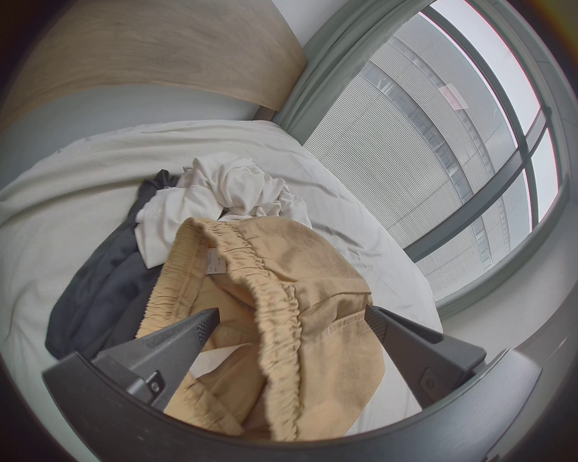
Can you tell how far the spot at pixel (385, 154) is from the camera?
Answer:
95.7cm
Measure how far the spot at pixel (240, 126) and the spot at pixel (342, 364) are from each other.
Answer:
71.5cm
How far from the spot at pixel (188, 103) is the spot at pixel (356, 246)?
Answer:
75.4cm
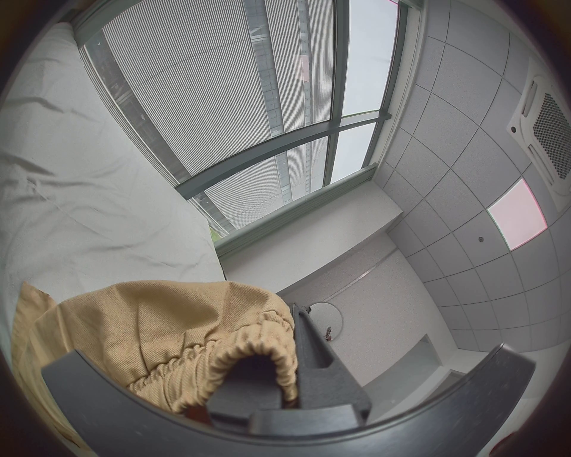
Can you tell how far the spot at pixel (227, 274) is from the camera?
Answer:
200.4cm
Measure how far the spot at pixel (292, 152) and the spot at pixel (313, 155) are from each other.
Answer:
32.5cm
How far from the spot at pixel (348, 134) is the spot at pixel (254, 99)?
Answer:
123.3cm
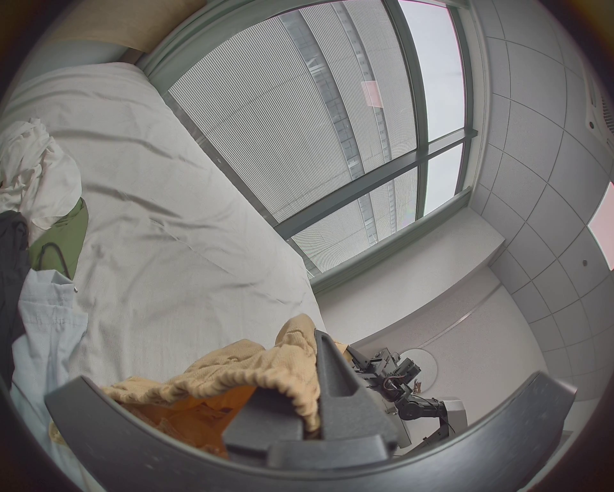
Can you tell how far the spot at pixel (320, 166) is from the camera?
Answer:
125.8cm
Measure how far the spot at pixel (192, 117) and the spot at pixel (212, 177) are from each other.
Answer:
47.8cm
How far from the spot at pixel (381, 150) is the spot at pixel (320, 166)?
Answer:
59.5cm
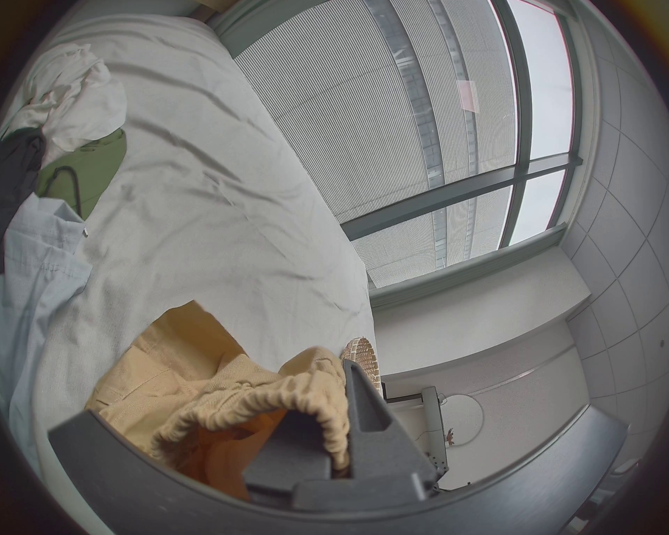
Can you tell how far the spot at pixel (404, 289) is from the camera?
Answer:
182.5cm
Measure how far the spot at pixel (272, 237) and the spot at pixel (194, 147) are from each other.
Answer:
28.6cm
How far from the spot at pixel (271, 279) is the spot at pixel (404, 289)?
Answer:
167.4cm
